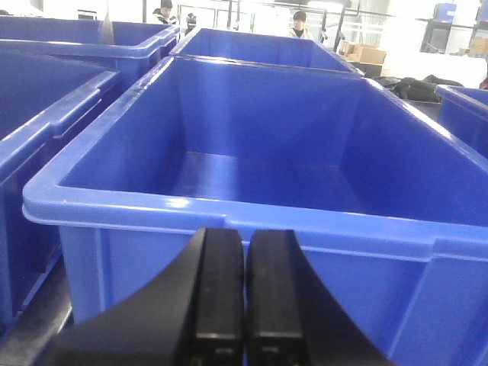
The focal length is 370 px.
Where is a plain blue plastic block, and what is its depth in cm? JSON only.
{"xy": [241, 47], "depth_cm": 105.5}
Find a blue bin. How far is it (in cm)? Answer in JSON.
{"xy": [217, 144], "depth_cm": 68.4}
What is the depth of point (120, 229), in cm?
21.7
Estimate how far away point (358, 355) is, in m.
0.065
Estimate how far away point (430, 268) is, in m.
0.237
